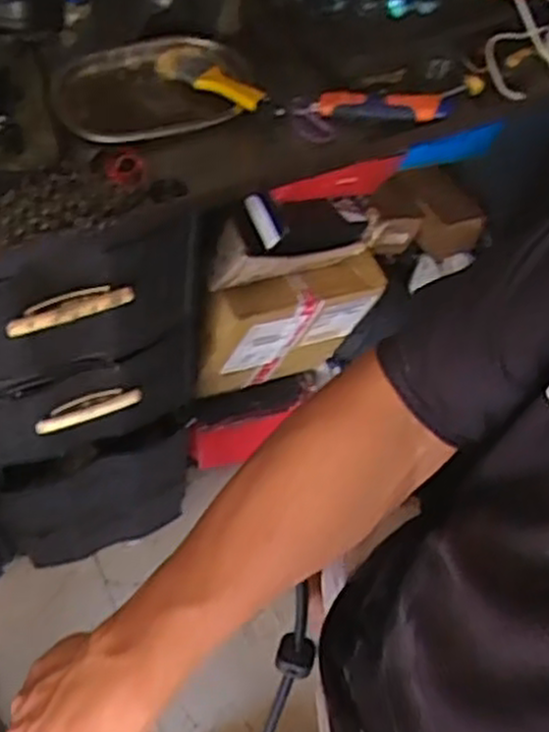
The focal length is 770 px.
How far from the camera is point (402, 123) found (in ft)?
2.876

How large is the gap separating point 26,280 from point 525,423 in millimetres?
564

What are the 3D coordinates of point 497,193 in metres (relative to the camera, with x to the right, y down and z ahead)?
(0.363, -0.284, 1.343)

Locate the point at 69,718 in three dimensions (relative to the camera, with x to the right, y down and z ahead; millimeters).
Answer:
(-114, 196, 415)

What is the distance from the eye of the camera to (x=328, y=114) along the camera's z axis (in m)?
0.878

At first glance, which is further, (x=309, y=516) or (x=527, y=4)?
(x=527, y=4)

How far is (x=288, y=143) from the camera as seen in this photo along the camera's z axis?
842 millimetres

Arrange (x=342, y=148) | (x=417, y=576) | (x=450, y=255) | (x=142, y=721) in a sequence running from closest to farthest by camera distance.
(x=142, y=721), (x=417, y=576), (x=342, y=148), (x=450, y=255)

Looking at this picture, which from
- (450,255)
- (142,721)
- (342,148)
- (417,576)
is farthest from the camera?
(450,255)

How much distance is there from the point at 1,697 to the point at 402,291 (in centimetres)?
99.2

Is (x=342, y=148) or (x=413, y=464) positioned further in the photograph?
(x=342, y=148)

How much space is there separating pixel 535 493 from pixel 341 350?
1.042 m

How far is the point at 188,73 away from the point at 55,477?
60.3 centimetres

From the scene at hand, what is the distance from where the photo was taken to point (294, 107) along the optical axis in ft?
2.866

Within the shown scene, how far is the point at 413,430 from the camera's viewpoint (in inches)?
17.18

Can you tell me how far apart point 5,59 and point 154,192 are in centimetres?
26.0

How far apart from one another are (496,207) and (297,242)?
452 millimetres

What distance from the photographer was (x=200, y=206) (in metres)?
0.808

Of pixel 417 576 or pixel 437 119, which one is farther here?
pixel 437 119

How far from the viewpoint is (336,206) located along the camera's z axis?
1.138 metres

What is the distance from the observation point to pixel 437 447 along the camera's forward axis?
1.475 feet

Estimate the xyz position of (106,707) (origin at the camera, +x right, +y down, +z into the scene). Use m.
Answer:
(-0.092, 0.187, 0.410)

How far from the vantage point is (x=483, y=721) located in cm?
35.7
